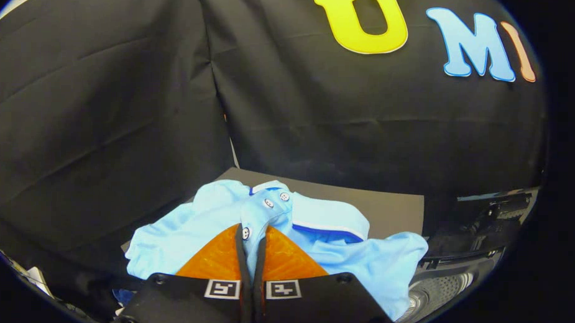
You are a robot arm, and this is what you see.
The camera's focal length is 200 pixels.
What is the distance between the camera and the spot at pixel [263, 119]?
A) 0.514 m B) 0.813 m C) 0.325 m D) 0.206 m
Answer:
B
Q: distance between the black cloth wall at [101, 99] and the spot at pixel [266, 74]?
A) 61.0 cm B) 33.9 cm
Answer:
A
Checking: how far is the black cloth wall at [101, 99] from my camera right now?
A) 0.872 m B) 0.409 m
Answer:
B
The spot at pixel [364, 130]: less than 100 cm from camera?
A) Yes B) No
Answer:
A
